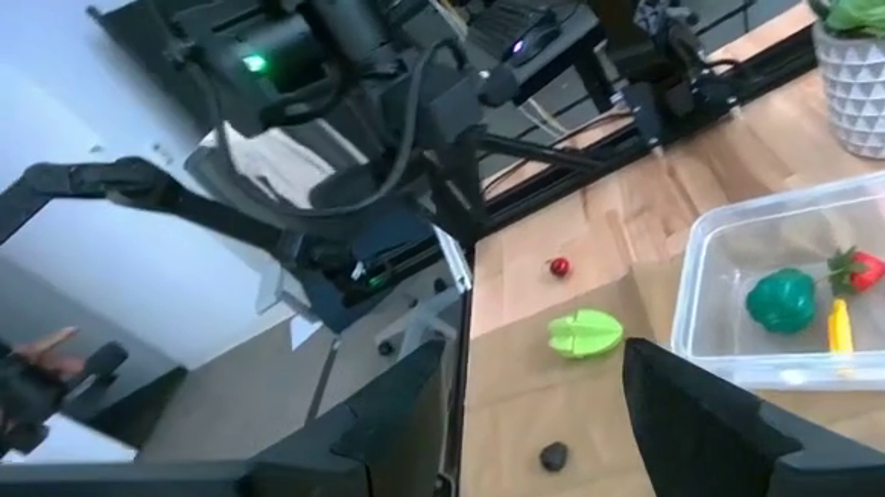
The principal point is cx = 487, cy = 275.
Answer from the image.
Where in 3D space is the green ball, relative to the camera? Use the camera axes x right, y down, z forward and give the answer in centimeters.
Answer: (22.3, 2.7, 38.2)
